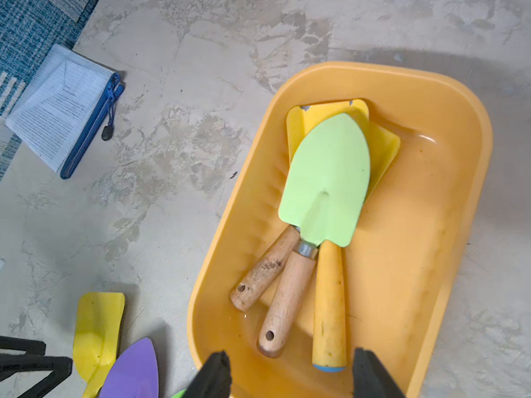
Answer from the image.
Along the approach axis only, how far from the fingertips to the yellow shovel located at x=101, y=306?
Estimated 19.0 cm.
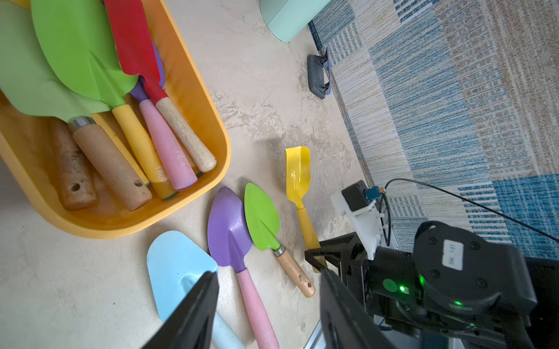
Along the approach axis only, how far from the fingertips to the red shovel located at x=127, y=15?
Estimated 18.9 cm.
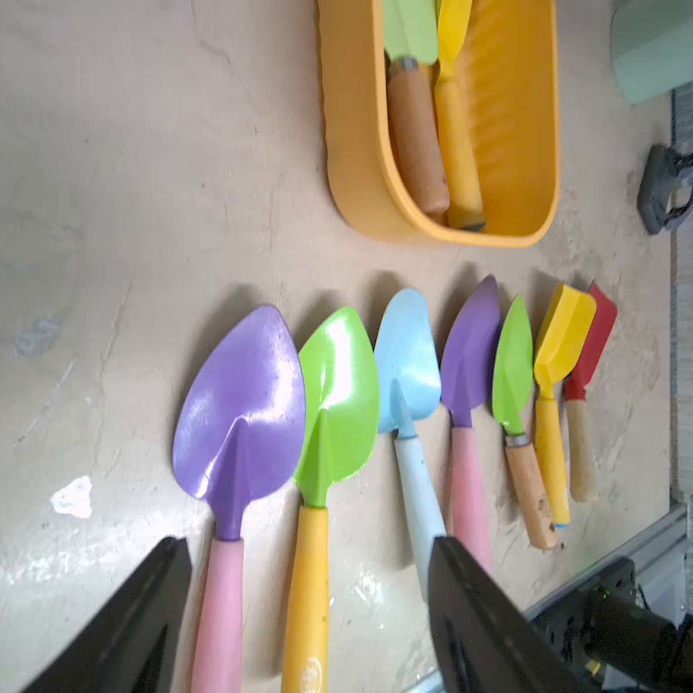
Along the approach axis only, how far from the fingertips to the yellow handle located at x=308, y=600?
Estimated 6.9 cm.
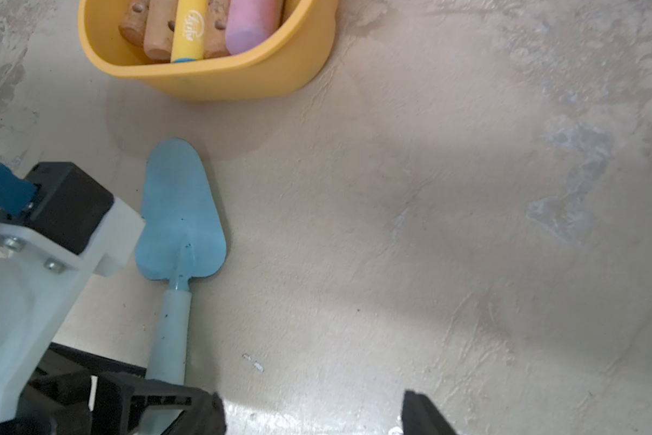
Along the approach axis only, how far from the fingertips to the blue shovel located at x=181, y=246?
Estimated 15.4 cm.
